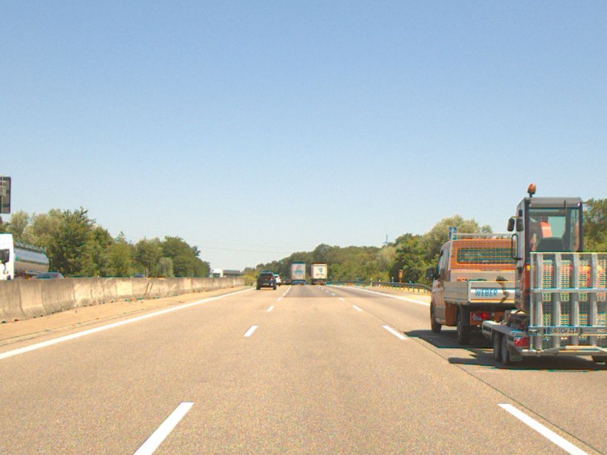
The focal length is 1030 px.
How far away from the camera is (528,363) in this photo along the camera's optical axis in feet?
52.4

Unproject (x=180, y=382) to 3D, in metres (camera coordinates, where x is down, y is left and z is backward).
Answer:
(2.02, 1.68, -14.11)

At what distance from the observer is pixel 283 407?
1161 centimetres

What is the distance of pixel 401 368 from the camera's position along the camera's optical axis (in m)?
16.2

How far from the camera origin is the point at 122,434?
961cm

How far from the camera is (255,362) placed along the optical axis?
57.1 ft

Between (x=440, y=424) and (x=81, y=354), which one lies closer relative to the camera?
(x=440, y=424)

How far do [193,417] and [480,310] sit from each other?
36.9ft

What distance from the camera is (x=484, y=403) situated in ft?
39.6

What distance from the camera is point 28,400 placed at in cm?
1206

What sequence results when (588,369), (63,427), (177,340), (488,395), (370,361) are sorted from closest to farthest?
(63,427), (488,395), (588,369), (370,361), (177,340)

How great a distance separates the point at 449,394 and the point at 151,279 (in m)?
48.4

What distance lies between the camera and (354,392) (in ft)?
43.0

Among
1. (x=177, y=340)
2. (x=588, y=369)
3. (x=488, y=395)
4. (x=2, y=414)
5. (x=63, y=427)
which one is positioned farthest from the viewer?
(x=177, y=340)

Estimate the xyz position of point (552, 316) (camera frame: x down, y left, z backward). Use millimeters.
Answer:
(1270, -3723, -15357)

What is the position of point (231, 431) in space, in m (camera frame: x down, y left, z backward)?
(1.87, 0.69, -9.89)

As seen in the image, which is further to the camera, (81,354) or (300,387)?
(81,354)

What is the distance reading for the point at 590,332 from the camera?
1562 cm

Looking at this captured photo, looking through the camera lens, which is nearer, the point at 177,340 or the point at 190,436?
the point at 190,436

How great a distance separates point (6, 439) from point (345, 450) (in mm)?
3050

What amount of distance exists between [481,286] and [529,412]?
863 cm

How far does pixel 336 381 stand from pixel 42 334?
12155 millimetres

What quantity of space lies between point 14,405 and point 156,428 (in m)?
2.46
